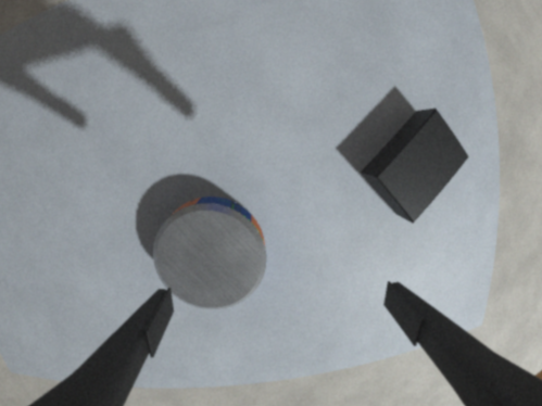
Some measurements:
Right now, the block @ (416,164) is 158mm from the gripper tips.
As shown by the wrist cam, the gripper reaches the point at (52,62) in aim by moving up.
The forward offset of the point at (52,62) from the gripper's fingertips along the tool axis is 133mm.
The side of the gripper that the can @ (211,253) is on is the left.
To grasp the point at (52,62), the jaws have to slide left.
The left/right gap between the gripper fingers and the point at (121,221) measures 124mm left.
